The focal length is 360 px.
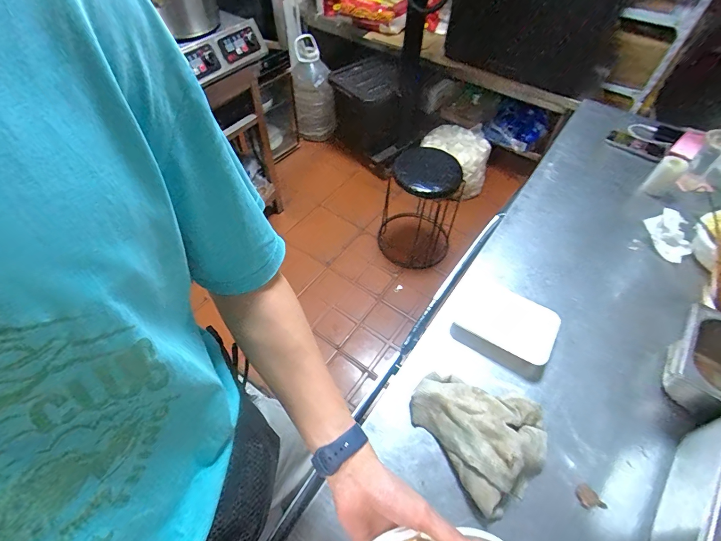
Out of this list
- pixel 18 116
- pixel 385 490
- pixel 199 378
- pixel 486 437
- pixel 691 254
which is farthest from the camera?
pixel 691 254

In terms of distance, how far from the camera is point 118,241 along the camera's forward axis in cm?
20.5

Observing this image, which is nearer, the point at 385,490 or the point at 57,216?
the point at 57,216

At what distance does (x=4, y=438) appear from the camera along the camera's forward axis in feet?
0.591

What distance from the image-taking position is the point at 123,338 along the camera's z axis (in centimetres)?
21.2

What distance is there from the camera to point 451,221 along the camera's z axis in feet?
6.068

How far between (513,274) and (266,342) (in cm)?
54.4

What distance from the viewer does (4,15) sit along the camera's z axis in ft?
0.503

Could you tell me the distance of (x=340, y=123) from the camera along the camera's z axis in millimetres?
2134

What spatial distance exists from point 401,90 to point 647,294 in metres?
1.556

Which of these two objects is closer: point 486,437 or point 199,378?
point 199,378

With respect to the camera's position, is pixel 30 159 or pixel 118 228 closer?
pixel 30 159

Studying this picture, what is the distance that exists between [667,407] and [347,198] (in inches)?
68.16

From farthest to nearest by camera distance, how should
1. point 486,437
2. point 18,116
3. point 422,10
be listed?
point 422,10
point 486,437
point 18,116

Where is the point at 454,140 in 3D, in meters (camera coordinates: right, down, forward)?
(0.523, -0.719, 1.981)

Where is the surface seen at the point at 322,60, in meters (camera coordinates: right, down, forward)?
(-0.216, -1.198, 2.037)

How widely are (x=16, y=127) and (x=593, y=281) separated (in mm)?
848

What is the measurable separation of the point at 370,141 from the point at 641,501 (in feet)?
6.460

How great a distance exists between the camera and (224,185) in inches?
11.78

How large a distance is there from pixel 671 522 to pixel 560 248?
48.4cm

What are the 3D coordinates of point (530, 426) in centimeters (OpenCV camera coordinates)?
(24.8, 22.7, 52.0)

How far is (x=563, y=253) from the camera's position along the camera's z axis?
0.759m

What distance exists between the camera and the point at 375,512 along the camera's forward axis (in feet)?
1.165
